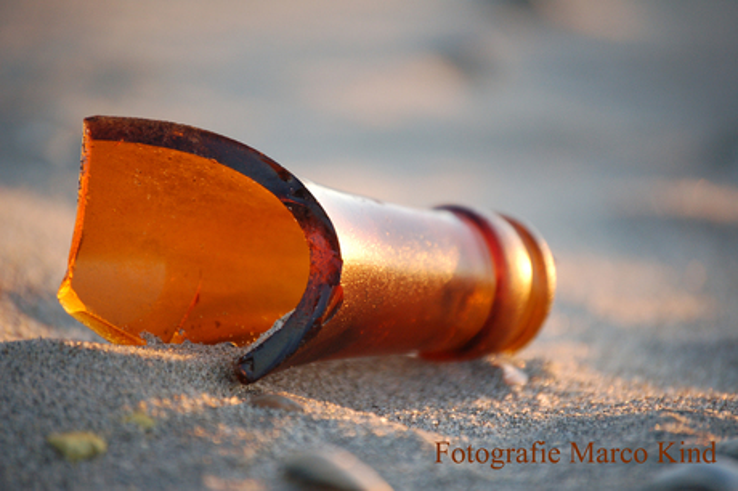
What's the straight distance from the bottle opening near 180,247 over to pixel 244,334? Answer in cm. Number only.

1.8

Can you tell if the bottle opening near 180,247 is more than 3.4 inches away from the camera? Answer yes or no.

Yes.

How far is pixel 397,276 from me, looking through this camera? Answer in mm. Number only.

120

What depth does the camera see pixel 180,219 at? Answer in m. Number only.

0.125

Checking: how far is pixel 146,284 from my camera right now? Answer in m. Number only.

0.126

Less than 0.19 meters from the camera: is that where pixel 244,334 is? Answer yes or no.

Yes.

